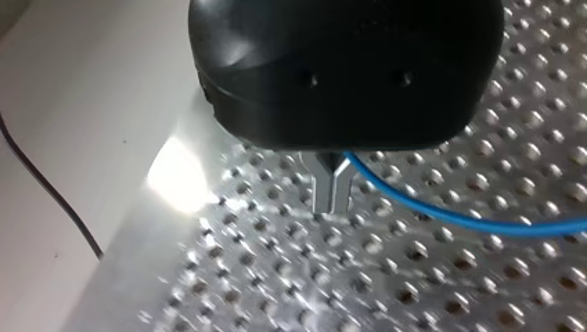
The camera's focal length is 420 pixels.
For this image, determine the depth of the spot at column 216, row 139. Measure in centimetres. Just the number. 26.9
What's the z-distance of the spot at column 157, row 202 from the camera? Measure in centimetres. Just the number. 25.5
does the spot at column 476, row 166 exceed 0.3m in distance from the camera Nope.
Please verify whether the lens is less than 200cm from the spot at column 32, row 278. Yep.
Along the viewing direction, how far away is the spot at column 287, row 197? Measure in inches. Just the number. 9.0
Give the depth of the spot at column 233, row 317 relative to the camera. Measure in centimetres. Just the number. 20.0
